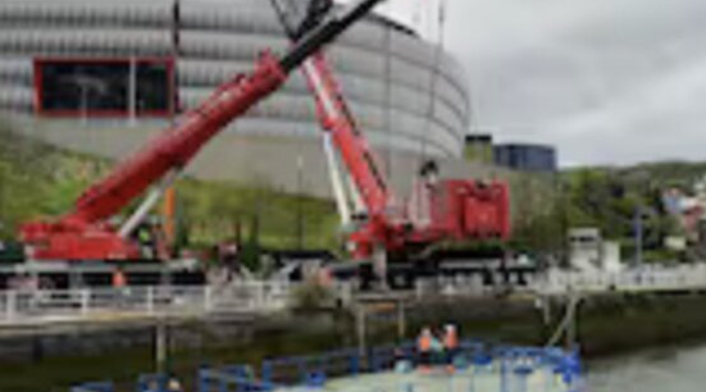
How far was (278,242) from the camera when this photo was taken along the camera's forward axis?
208 feet

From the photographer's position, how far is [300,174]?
7836cm

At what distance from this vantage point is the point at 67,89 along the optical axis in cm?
7543

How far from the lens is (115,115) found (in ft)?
247

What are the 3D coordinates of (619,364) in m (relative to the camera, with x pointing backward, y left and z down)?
(-33.15, -13.08, 8.24)

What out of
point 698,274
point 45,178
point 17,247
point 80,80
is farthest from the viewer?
point 80,80

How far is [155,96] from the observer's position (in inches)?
3003

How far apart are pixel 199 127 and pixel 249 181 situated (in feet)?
163

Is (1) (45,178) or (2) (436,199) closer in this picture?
(2) (436,199)

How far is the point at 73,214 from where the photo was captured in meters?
27.1

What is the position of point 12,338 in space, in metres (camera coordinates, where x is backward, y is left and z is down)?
(-18.36, 8.44, 3.63)

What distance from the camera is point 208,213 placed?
61.2 metres

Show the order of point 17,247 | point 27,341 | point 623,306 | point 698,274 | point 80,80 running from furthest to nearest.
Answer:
1. point 80,80
2. point 698,274
3. point 623,306
4. point 17,247
5. point 27,341

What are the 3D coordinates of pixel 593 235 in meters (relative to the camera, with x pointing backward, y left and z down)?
(-56.41, -19.70, 3.21)

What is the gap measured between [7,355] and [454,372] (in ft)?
37.9

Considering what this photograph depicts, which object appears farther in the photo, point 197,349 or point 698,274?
point 698,274

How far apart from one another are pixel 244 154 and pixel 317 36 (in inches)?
2094

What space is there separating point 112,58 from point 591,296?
203 ft

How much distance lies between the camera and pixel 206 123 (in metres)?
26.0

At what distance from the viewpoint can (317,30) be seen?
26261 millimetres

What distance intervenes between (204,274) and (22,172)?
1417 inches

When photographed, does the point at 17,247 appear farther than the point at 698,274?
No

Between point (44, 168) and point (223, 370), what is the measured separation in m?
48.0
